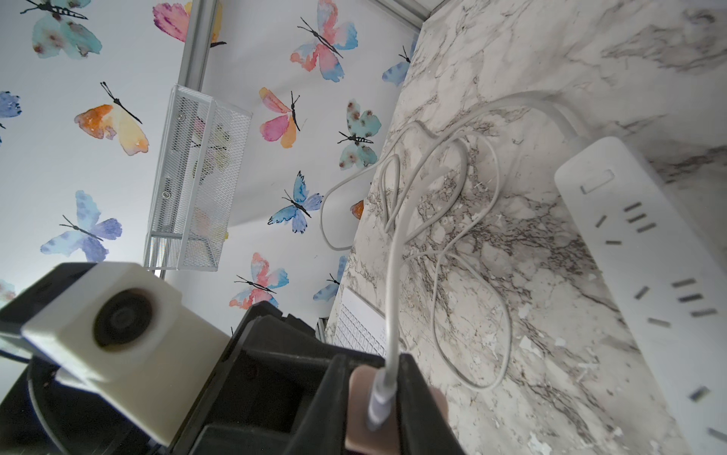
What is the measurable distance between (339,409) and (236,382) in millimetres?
71

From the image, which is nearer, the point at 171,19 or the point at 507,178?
the point at 507,178

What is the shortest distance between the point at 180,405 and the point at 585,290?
239mm

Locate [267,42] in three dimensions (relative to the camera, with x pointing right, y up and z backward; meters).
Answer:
(-0.198, 0.346, -0.515)

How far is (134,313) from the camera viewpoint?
0.093 m

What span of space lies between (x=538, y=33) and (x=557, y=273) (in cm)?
22.6

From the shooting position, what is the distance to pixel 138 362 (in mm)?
93

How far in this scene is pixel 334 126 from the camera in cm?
59.9

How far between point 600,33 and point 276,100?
1.722 feet

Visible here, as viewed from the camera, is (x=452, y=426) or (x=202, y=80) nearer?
(x=452, y=426)

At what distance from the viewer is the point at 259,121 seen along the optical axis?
55.0 centimetres

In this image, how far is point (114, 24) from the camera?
0.445 meters

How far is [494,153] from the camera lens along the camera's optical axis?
0.887ft

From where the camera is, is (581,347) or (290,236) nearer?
(581,347)

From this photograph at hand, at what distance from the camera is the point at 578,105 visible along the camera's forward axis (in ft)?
0.672

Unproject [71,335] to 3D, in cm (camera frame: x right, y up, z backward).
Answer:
(-8.9, -3.1, -7.7)

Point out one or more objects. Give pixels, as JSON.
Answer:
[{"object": "white cable", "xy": [394, 255]}]

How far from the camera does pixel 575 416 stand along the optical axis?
0.162 metres
